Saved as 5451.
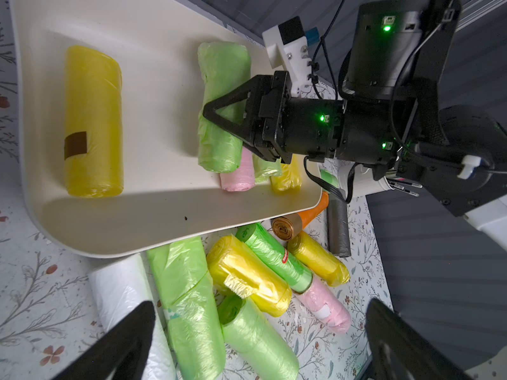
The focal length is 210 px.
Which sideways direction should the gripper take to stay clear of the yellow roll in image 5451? Right.
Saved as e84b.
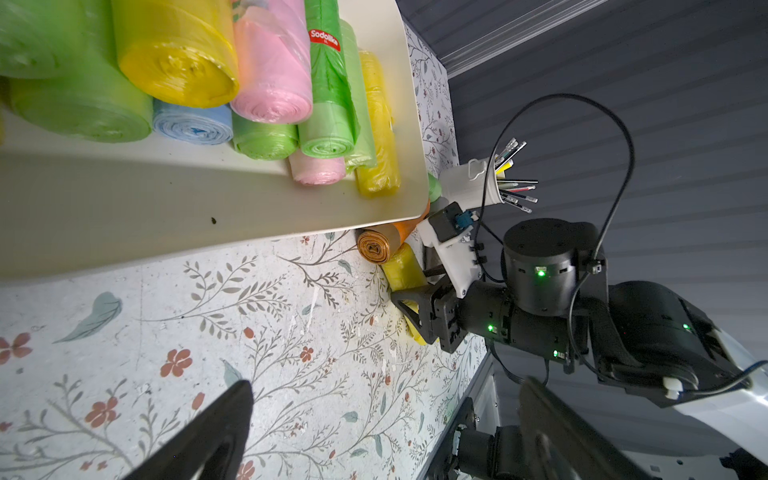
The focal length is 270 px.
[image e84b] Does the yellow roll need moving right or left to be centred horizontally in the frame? Right.
